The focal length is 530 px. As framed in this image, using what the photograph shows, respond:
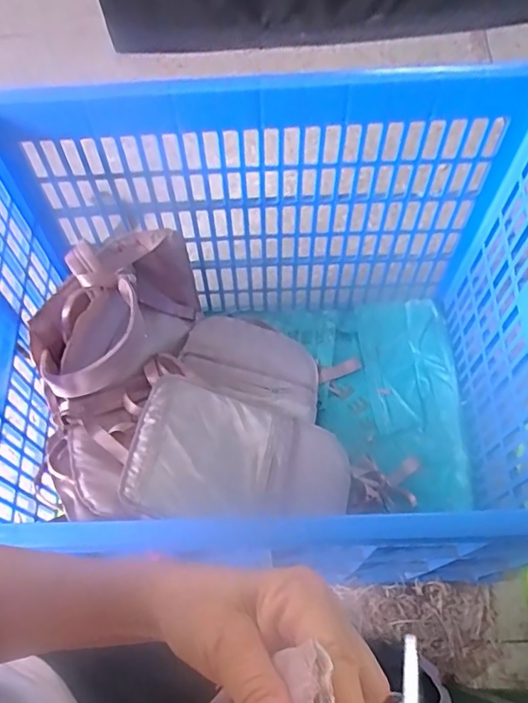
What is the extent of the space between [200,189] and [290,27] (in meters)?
1.03

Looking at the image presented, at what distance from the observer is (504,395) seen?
901mm

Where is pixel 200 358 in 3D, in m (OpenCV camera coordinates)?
(-0.126, 0.026, 1.056)

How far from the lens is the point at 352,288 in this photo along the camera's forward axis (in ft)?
3.83

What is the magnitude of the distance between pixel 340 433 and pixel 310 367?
6.04 inches

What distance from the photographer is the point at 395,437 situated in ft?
3.38

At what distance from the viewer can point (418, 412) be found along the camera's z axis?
1063mm

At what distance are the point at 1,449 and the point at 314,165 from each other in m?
0.65

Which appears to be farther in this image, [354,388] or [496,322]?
[354,388]

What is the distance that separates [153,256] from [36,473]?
1.452 feet

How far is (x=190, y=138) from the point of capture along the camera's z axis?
84.9 centimetres

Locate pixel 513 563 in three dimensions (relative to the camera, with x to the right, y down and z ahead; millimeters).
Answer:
(373, 320, 743)

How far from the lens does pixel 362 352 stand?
1131mm

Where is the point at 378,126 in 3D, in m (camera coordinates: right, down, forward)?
(0.164, -0.309, 0.840)

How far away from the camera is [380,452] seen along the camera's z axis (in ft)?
3.30

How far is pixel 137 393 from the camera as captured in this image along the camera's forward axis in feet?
3.26

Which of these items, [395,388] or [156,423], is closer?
[156,423]

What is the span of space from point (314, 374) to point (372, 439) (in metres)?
0.17

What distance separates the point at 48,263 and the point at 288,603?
36.70 inches

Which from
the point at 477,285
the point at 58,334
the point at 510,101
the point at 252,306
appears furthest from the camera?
the point at 252,306

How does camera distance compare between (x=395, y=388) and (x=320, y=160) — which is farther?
(x=395, y=388)

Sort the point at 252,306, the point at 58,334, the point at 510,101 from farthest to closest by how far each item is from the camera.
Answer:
the point at 252,306 → the point at 58,334 → the point at 510,101

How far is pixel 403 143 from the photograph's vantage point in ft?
2.86
